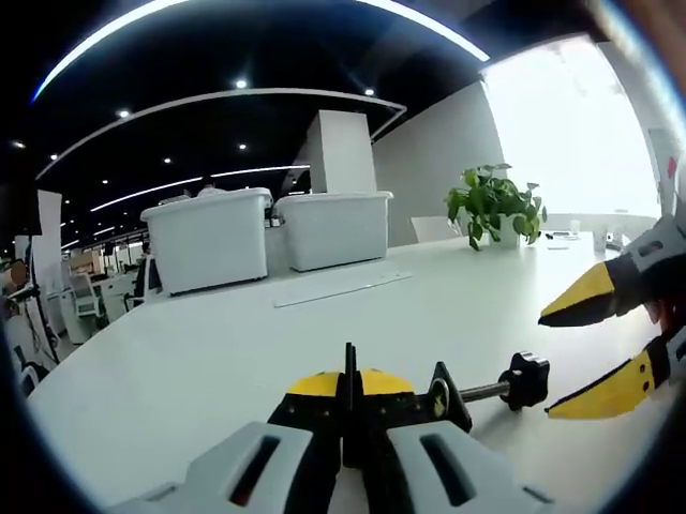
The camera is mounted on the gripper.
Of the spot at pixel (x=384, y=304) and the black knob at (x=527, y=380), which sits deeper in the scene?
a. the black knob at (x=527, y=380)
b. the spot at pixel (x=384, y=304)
b
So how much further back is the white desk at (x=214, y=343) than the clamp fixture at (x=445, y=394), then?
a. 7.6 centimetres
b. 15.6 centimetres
b
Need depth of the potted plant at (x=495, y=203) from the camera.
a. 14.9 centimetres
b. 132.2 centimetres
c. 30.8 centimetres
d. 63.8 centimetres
d
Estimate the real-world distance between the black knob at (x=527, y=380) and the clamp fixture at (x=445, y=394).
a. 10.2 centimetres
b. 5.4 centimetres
b
